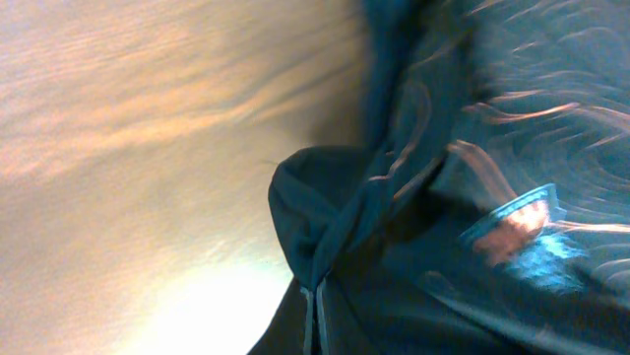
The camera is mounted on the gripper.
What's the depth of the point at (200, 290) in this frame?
25.6 cm
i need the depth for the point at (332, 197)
24.7 cm
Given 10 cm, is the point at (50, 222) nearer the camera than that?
No
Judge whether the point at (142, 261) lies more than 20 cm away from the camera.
Yes
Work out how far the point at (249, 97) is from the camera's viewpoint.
27.5 cm
